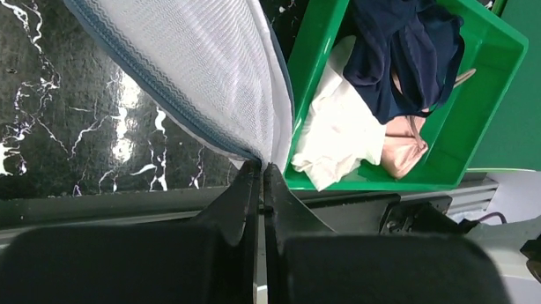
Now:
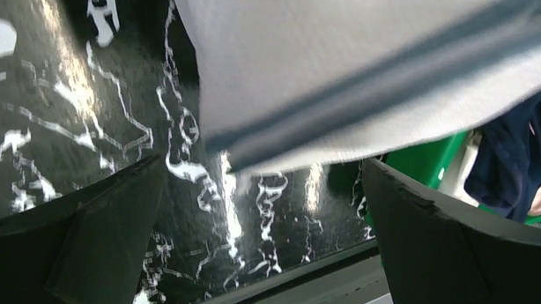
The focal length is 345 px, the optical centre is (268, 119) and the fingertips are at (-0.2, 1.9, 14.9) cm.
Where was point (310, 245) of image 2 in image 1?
[202, 163]
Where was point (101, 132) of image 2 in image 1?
out of view
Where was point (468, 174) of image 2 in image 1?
[347, 62]
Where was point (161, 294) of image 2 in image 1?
[22, 161]
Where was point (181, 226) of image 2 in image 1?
[75, 59]
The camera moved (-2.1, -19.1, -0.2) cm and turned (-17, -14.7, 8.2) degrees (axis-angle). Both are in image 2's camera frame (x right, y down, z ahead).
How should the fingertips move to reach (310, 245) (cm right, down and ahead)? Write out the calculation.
In image 1: (202, 163)
Lens distortion: small
With the camera's turn undone = (202, 163) rotated by (17, 14.7, -8.2) degrees = (291, 62)
Shift in y = 62 - 245 = -183 px
Pixels from centre = 62 - 119 = -57 px
Depth = (focal length · move down - pixels from centre · move ahead) / shift = (345 · (-19.1) - (-57) · (-0.2)) / (-183) = (-6589.5 - 11.4) / (-183) = -6600.9 / (-183) = 36.1 cm
Right of the camera ≈ 4.5 cm
Down from the camera ≈ 13.3 cm
Offset = (right, down, depth) - fingertips = (4.5, 13.3, 36.1) - (-0.2, 1.9, 14.9) = (4.7, 11.4, 21.2) cm
Between the fingers? no
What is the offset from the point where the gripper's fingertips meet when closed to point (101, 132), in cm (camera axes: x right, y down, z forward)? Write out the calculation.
In image 1: out of view, so can't triangulate
Depth by eye ≈ 20.0 cm
Right of the camera = (x - centre x) · depth / focal length = (101 - 268) · 20.0 / 345 = -9.7 cm
Down from the camera = (y - centre y) · depth / focal length = (132 - 119) · 20.0 / 345 = 0.8 cm
Offset = (right, down, depth) - fingertips = (-9.7, 0.8, 20.0) - (-0.2, 1.9, 14.9) = (-9.5, -1.1, 5.1) cm
Between the fingers? no
